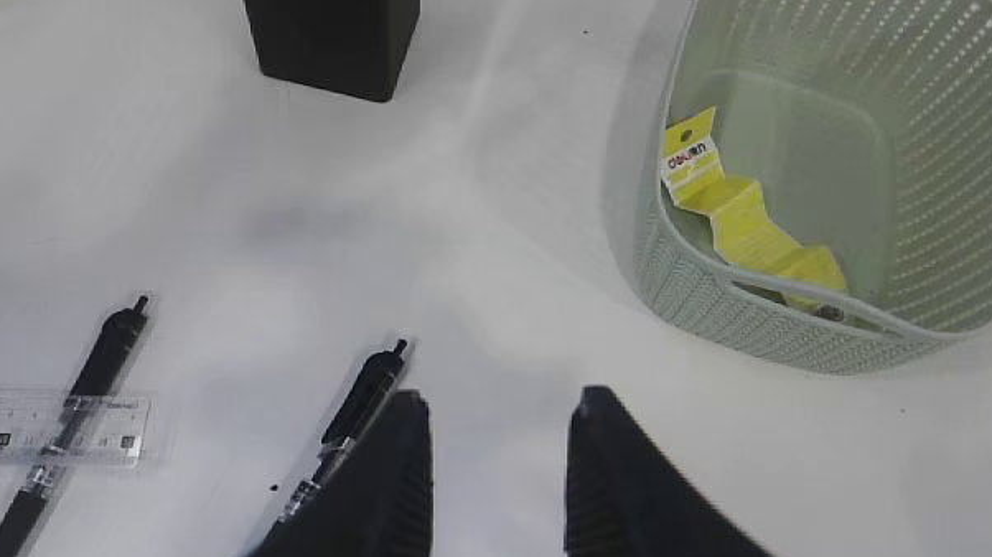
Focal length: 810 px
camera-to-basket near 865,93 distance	466 millimetres
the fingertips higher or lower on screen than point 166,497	higher
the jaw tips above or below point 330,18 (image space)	below
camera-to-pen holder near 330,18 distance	396 millimetres
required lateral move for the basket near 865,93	right
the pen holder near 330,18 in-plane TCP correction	left 75 millimetres and up 9 millimetres
